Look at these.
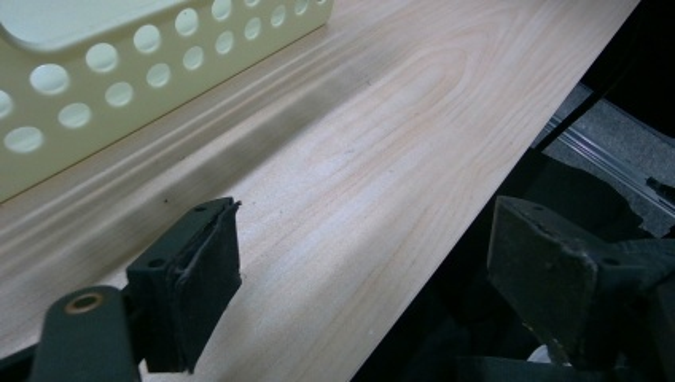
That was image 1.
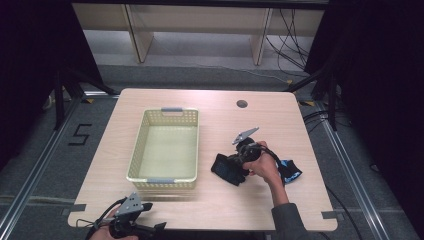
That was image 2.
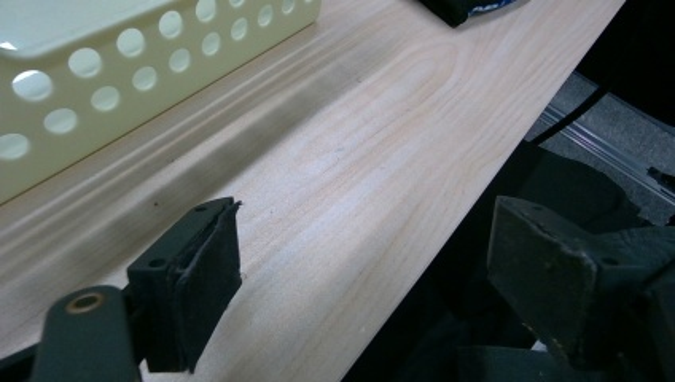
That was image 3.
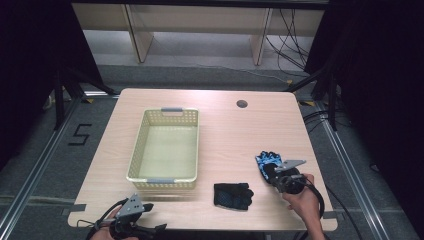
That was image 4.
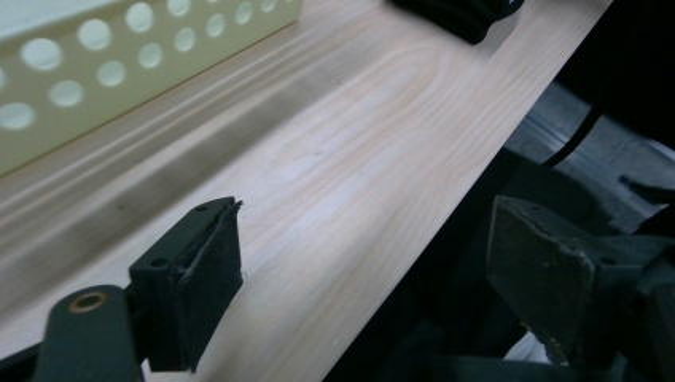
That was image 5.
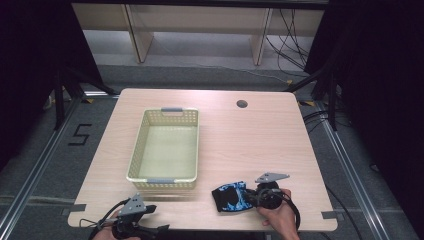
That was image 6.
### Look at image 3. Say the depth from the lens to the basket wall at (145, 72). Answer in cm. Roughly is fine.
12

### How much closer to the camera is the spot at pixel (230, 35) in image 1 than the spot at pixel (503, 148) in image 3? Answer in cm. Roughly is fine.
3

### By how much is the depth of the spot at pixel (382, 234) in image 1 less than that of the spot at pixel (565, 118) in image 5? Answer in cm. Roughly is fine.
103

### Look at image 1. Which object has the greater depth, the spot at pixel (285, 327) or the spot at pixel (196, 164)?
spot at pixel (196, 164)

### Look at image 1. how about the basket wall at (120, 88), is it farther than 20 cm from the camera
No.

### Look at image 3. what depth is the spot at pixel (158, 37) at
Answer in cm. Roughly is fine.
12

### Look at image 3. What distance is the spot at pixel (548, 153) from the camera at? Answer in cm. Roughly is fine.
32

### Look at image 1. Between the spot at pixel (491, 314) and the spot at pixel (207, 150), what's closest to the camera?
spot at pixel (207, 150)

